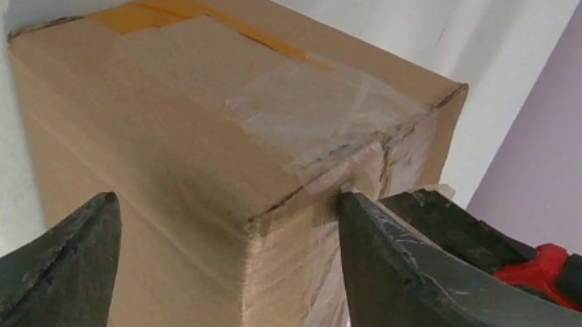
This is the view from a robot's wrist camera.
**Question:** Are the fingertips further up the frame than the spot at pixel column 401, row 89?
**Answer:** No.

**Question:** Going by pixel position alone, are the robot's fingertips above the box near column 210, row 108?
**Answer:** No.

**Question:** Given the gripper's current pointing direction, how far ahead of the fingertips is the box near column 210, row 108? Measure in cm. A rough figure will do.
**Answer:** 3 centimeters forward.

